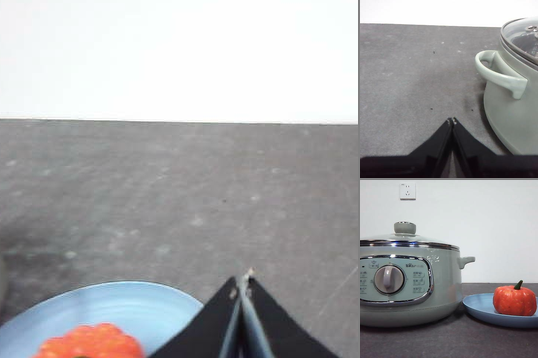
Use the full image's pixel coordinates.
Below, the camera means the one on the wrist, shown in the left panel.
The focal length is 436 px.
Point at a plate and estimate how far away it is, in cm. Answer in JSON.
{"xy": [132, 306], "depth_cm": 39.1}
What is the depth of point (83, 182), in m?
0.62
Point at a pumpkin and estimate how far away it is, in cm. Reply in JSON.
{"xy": [83, 351], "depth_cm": 29.1}
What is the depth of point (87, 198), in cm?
58.5
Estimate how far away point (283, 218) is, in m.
0.52
